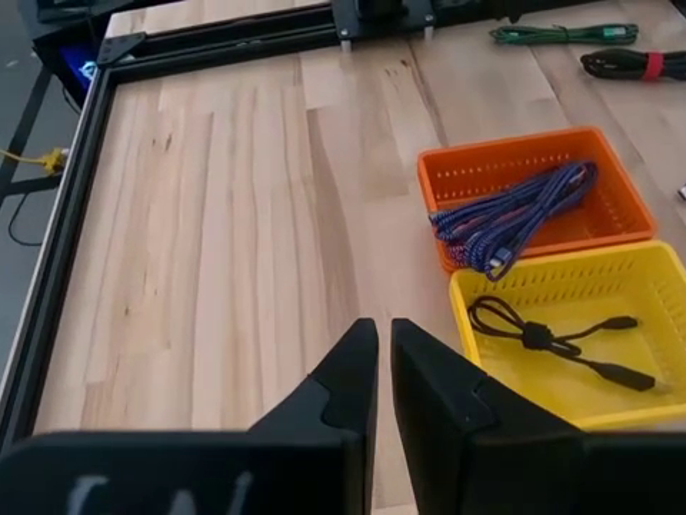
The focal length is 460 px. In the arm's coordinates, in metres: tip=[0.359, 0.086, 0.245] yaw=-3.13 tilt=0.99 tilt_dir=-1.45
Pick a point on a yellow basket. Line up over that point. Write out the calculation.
Yellow basket: pixel (573, 288)
Where the gripper would land: (418, 509)
Error right in the image ≈ 0.130 m
Error up in the image ≈ 0.142 m
Image right, in the arm's axes = (cos(yaw), sin(yaw)) = (cos(-3.13), sin(-3.13)) = (-1.000, -0.012)
Image up, in the arm's axes = (-sin(yaw), cos(yaw)) = (0.012, -1.000)
Move = error right × image right + error up × image up = 0.130 × (-1.000, -0.012) + 0.142 × (0.012, -1.000) = (-0.128, -0.144) m
Goal = tip + move = (0.359, 0.086) + (-0.128, -0.144) = (0.231, -0.058) m
Distance to move = √((-0.128)² + (-0.144)²) = 0.193 m
Lined up before moving (within 0.02 m)? 0.193 ≥ 0.02, so no
